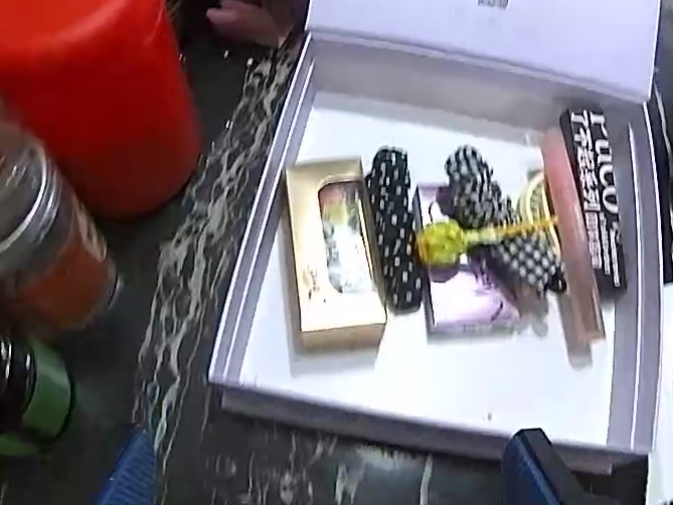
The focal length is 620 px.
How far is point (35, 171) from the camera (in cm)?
26.8
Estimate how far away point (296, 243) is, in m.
0.325
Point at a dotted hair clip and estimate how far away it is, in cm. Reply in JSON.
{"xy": [393, 235], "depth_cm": 34.3}
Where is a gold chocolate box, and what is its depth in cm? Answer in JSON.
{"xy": [336, 256], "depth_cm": 32.2}
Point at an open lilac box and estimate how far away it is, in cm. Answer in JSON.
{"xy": [247, 296], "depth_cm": 33.1}
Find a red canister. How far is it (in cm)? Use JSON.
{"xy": [90, 74], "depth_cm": 26.6}
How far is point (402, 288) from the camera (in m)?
0.334
